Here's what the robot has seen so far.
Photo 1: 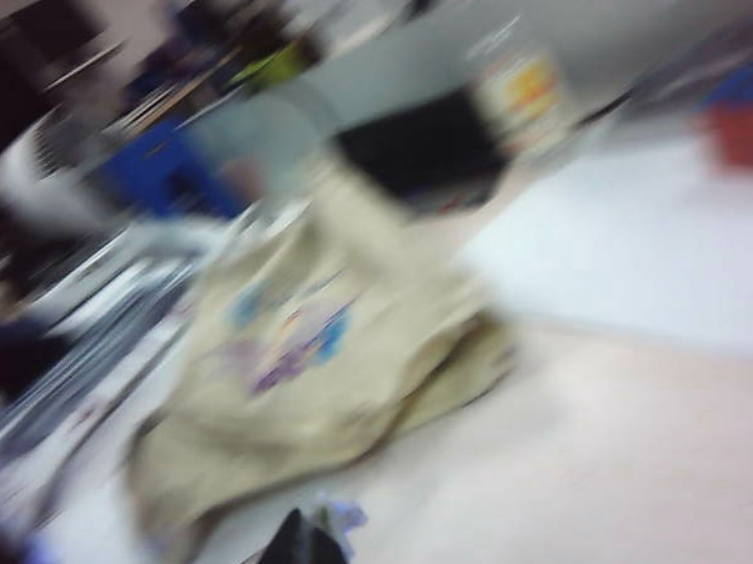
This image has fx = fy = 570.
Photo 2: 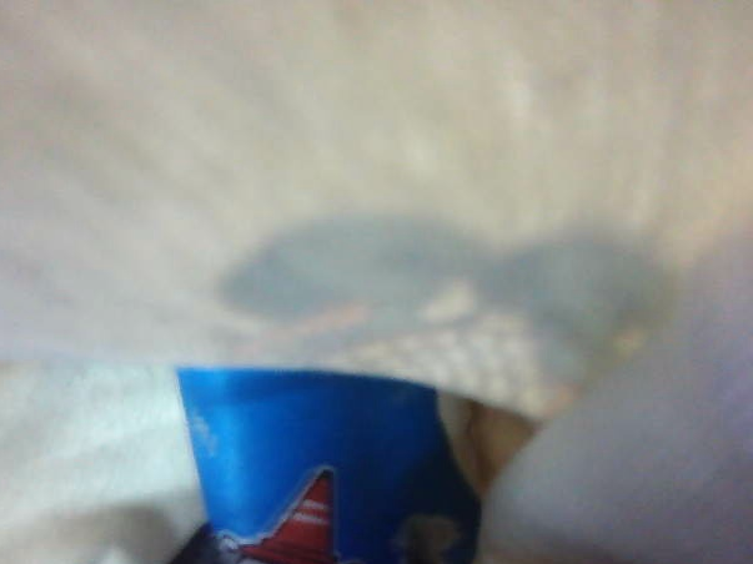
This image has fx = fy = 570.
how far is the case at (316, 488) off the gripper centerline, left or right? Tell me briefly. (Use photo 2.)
Something like 2 millimeters right.
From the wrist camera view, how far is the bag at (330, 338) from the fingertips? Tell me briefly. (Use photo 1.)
Close to 373 millimeters.
